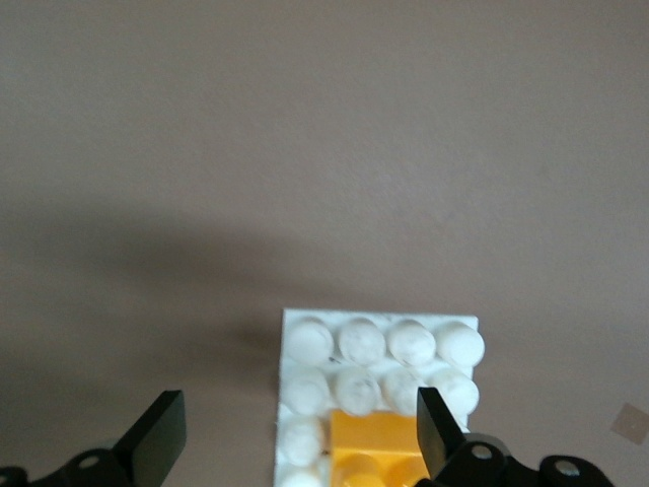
1. Are my finger tips less than 20cm off from the yellow block @ (374, 442)? (yes/no)
Yes.
